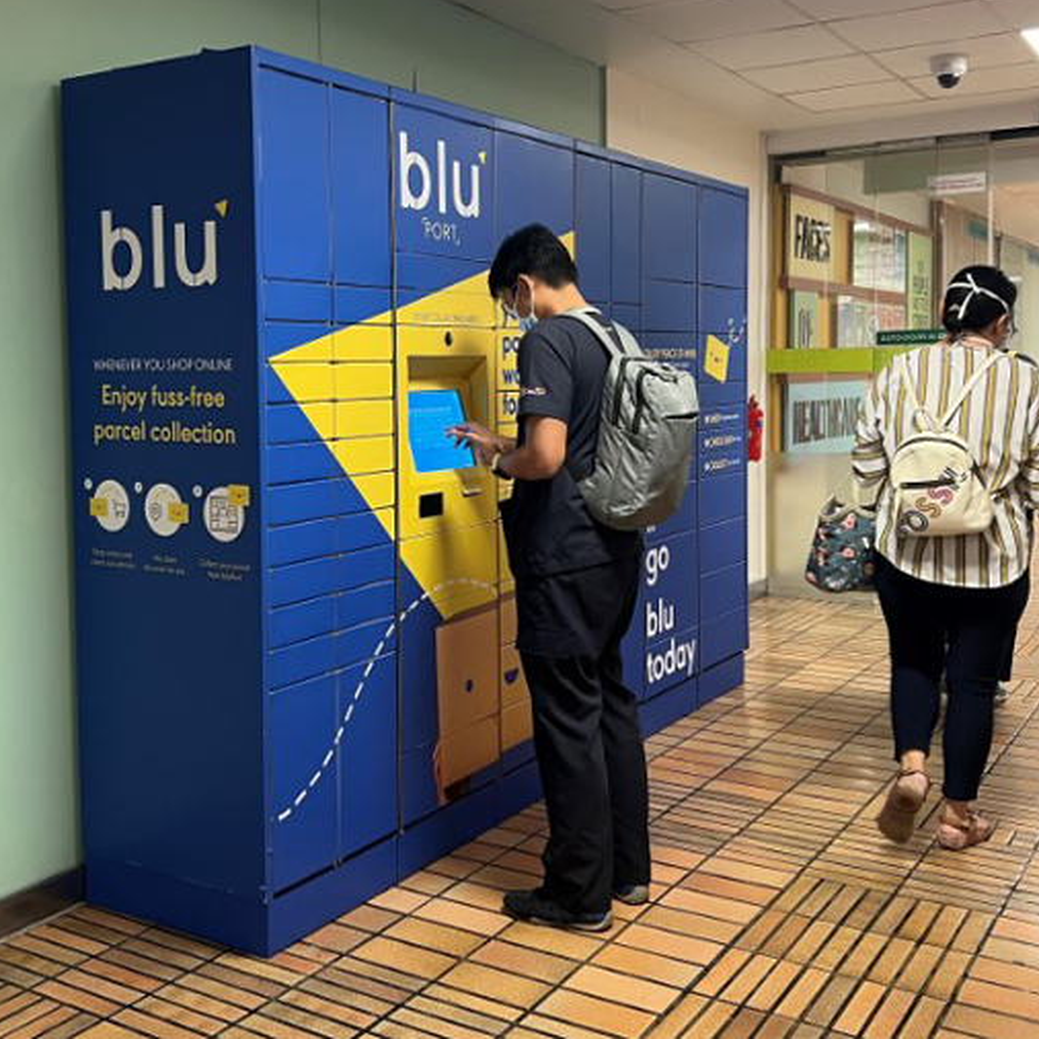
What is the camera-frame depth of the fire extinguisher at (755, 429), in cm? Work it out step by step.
Edges: (755, 396), (754, 462)
Real size across the view ≈ 37.8 cm
Apparent size = √((755 - 754)² + (462 - 396)²) = 66 px
Focal length ≈ 1300 px
Depth = focal length × real size / apparent size = 1300 × 37.8 / 66 = 744.5 cm
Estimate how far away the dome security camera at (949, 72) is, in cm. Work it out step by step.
Edges: (930, 68), (968, 68)
Real size across the view ≈ 17.4 cm
Apparent size = 968 - 930 = 38 px
Depth = focal length × real size / apparent size = 1300 × 17.4 / 38 = 595.3 cm
